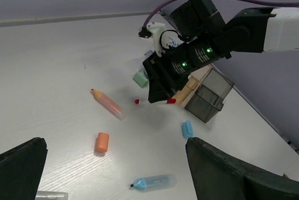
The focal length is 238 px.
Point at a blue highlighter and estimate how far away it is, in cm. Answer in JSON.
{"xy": [153, 182], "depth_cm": 47.4}
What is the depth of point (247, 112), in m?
0.736
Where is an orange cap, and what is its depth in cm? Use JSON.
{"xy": [102, 141], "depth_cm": 47.8}
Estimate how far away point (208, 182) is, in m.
0.113
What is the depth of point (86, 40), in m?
0.681
